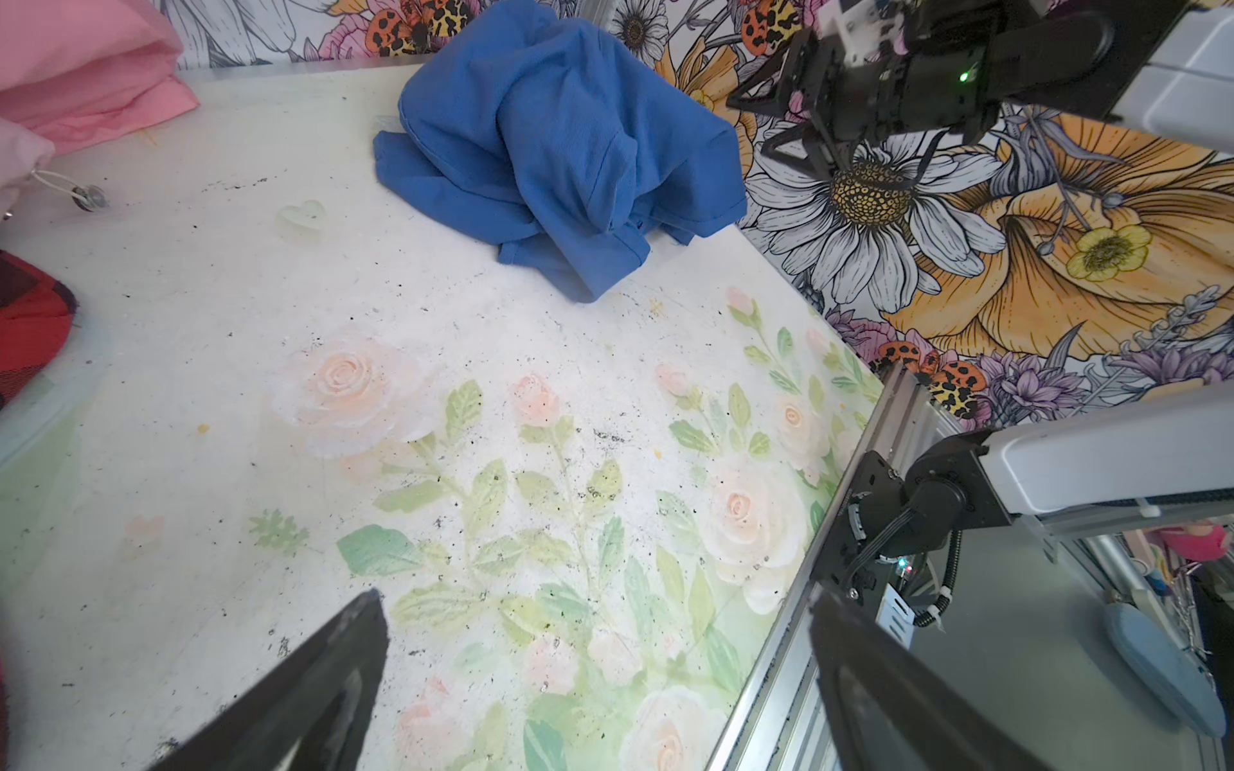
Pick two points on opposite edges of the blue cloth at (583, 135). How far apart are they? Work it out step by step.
Real size ~ 24.7 cm
Endpoints: (503, 262), (633, 57)
Apparent size = sqrt((633 - 503)**2 + (262 - 57)**2) = 243 px
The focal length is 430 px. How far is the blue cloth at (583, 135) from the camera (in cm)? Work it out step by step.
Distance = focal length * real size / apparent size = 430 * 24.7 / 243 = 43.7 cm
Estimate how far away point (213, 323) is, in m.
0.320
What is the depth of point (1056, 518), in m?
0.627
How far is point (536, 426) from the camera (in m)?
0.386
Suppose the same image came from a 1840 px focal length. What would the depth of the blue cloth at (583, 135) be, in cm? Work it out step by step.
Distance = focal length * real size / apparent size = 1840 * 24.7 / 243 = 187.0 cm
